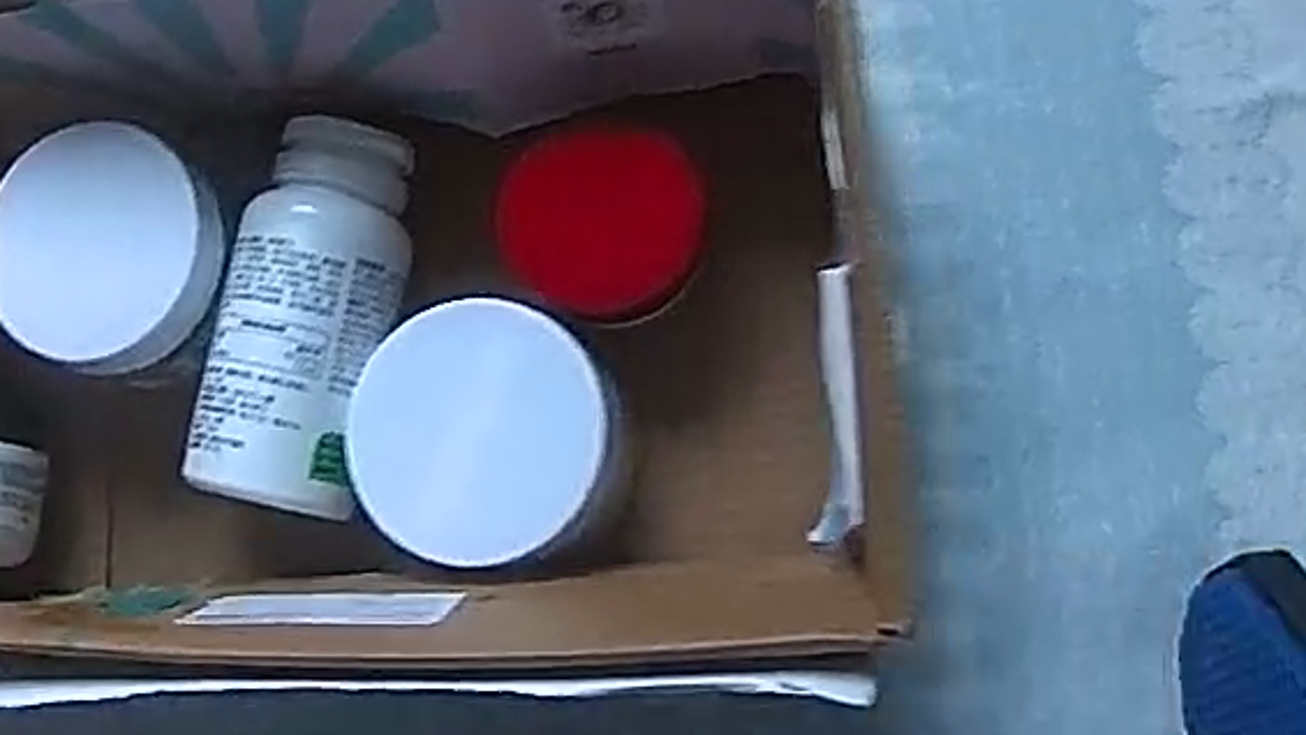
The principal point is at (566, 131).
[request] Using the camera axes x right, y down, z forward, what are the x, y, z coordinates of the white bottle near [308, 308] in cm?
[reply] (-6.8, 3.7, 36.1)
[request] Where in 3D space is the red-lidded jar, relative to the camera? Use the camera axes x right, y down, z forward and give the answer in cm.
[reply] (0.7, 1.2, 35.6)
